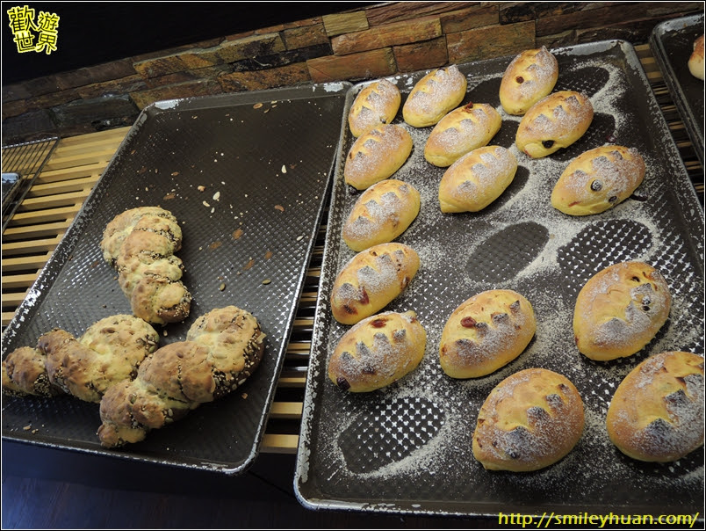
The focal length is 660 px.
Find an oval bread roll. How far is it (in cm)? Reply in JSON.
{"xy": [529, 422], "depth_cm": 64.8}
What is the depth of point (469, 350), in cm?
72.4
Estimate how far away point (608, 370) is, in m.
0.701
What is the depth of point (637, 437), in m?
0.622
